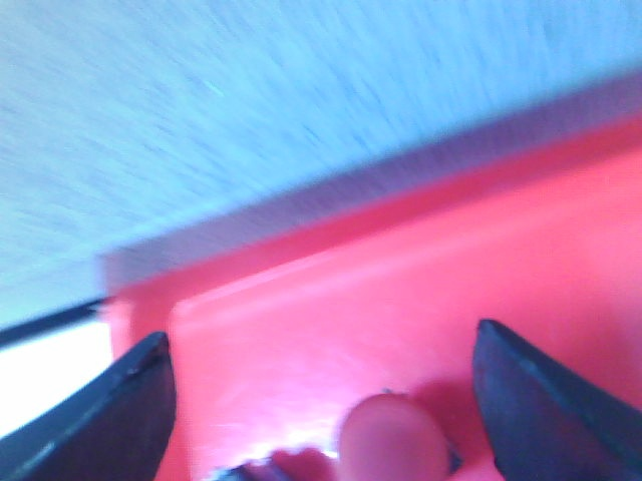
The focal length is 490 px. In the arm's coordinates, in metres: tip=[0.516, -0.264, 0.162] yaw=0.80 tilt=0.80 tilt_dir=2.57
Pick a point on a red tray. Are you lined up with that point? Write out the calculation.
Red tray: pixel (291, 326)
Spot straight below the gripper: (366, 390)
Error right in the picture ~ -0.047 m
Error up in the picture ~ 0.041 m
Picture right, in the arm's axes = (cos(yaw), sin(yaw)) = (cos(0.80), sin(0.80)) = (0.697, 0.717)
Picture up, in the arm's axes = (-sin(yaw), cos(yaw)) = (-0.717, 0.697)
Move = error right * picture right + error up * picture up = -0.047 * (0.697, 0.717) + 0.041 * (-0.717, 0.697) = (-0.062, -0.005) m
Target = tip + move = (0.516, -0.264) + (-0.062, -0.005) = (0.454, -0.269) m
Length of the move = sqrt((-0.062)**2 + (-0.005)**2) = 0.062 m
Lined up (within 0.02 m)? 0.062 >= 0.02, so no
